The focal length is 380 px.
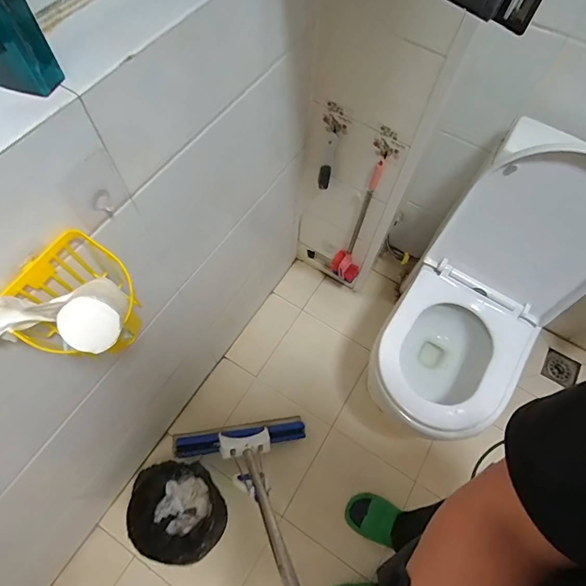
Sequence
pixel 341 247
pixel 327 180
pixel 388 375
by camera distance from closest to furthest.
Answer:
pixel 388 375
pixel 327 180
pixel 341 247

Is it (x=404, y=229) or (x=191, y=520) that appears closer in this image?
(x=191, y=520)

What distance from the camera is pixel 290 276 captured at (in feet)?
4.872

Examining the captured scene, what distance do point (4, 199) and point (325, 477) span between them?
1.117 meters

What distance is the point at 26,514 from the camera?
38.54 inches

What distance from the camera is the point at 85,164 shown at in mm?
456

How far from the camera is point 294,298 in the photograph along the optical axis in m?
1.458

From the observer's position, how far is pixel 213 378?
1.328 metres

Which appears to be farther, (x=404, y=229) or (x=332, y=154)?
(x=404, y=229)

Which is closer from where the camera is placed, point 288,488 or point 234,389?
point 288,488

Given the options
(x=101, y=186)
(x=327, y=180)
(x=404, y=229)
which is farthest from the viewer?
(x=404, y=229)

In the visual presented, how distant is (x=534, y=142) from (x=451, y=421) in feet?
2.239

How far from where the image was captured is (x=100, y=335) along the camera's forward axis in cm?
39.4

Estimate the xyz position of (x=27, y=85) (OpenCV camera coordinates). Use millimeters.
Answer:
(-259, -203, 375)

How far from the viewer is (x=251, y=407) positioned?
1.282 meters

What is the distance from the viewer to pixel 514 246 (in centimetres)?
94.9

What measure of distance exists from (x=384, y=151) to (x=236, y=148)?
360mm

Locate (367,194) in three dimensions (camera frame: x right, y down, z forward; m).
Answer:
(0.196, -0.261, 1.013)

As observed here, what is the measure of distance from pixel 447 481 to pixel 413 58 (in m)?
1.155

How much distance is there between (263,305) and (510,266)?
0.805 meters

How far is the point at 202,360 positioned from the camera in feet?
4.306

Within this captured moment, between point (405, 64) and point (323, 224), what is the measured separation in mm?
600

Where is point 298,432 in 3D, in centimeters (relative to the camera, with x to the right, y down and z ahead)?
(1.7, 42.4, 116.2)
